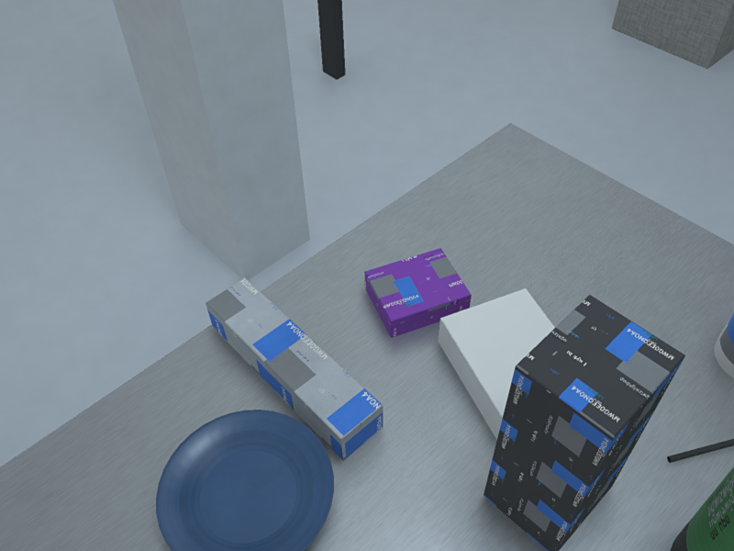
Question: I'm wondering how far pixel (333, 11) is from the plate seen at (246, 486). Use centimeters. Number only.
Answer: 213

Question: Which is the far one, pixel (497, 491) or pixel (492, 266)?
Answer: pixel (492, 266)

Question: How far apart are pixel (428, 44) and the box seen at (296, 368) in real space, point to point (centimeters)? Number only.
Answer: 239

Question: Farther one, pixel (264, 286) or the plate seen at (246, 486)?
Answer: pixel (264, 286)

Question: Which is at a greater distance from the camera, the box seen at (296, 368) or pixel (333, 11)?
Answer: pixel (333, 11)

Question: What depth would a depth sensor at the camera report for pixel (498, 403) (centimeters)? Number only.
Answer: 58

